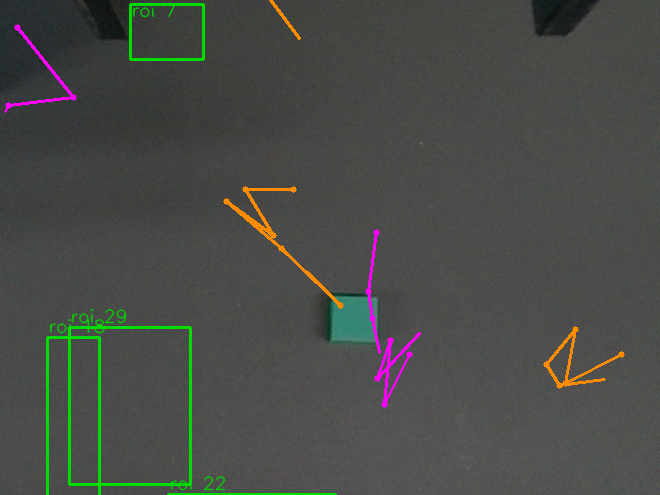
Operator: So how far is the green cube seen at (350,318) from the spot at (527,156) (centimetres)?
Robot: 22.0cm
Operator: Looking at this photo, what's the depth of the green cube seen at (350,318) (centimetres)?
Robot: 54.3cm
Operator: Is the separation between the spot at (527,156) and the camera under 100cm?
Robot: Yes
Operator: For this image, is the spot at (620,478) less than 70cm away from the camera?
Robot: Yes
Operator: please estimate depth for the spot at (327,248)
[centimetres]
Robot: 58.7cm
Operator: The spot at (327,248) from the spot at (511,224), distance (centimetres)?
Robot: 16.1cm
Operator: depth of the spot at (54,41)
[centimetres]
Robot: 60.6cm
